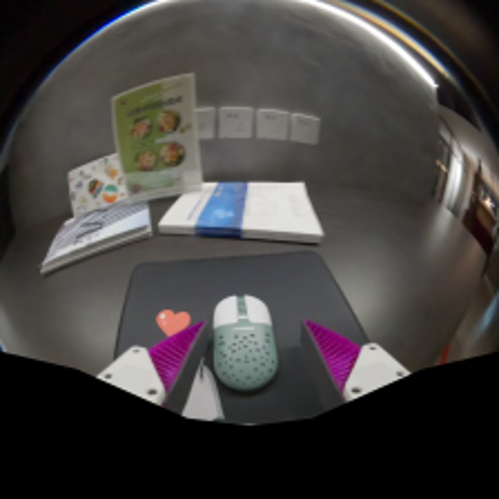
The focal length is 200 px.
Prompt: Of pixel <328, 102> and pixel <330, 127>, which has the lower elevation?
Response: pixel <330, 127>

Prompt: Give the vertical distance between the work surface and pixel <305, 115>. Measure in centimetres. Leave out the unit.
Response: 23.3

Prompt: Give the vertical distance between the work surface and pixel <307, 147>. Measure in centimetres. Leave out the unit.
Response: 13.4

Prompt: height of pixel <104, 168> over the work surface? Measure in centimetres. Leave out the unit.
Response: 11.6

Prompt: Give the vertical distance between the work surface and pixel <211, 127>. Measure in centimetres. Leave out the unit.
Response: 17.9

